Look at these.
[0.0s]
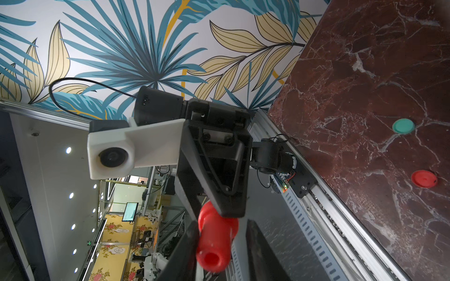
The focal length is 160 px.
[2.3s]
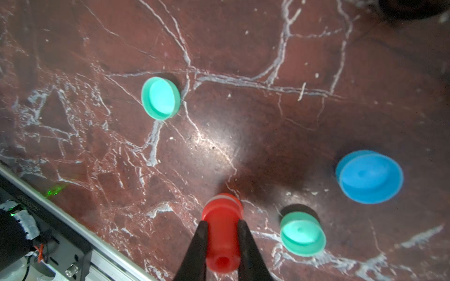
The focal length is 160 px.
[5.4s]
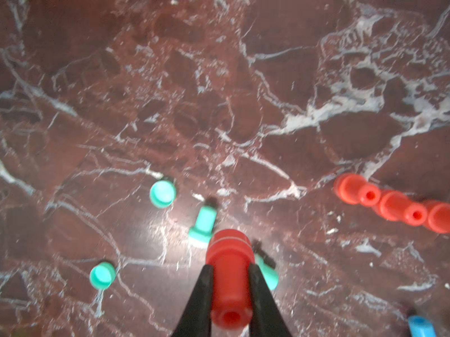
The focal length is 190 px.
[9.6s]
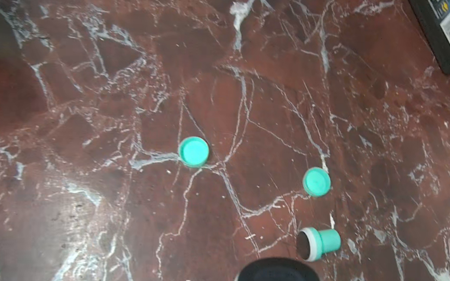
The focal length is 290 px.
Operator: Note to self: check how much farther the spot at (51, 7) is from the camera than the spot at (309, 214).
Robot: 7.8 cm.
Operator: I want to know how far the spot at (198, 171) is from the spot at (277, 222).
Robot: 8.6 cm.
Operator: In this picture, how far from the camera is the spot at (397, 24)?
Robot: 36.5 cm.
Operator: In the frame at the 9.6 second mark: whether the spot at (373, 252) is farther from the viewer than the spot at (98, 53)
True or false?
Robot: False.
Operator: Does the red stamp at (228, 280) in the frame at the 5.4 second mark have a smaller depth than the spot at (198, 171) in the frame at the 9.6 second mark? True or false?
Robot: True.
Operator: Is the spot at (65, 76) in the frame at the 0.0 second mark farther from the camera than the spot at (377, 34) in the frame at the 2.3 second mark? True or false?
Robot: True.
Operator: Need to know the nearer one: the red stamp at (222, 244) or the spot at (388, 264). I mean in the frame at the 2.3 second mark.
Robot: The red stamp at (222, 244).
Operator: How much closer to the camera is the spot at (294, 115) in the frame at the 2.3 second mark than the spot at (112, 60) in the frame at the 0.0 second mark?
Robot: 43.9 cm.
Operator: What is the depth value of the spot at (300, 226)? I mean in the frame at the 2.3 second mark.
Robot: 10.6 cm.
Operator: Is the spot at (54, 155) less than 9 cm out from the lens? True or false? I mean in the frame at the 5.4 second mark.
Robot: False.
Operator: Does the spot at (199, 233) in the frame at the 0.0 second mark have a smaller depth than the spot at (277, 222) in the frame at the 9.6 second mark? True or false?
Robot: True.
